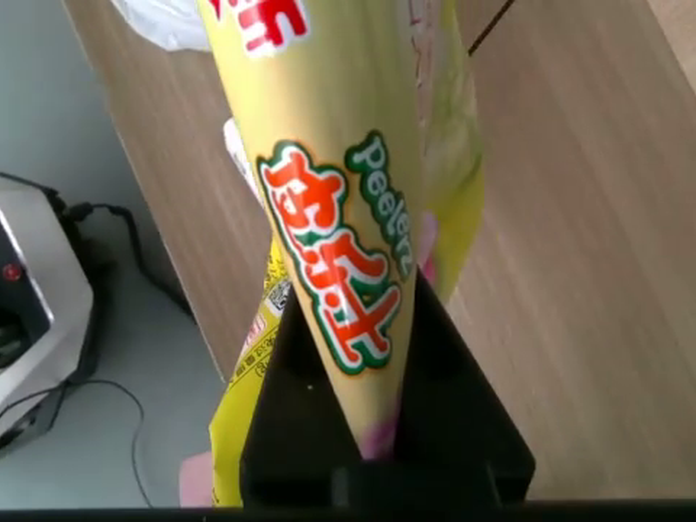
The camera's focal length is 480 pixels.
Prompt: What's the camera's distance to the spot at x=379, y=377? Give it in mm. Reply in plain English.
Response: From the lens, the spot at x=379, y=377 is about 66 millimeters away.

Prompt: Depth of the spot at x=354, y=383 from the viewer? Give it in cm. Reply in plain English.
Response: The spot at x=354, y=383 is at a depth of 6.6 centimeters.

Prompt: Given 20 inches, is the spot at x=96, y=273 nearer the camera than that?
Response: No.

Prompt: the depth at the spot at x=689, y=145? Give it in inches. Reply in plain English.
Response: The distance from the camera to the spot at x=689, y=145 is 17.3 inches.

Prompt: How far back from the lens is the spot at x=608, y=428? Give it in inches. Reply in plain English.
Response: The distance between the lens and the spot at x=608, y=428 is 16.3 inches.

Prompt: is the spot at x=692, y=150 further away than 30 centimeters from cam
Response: Yes.

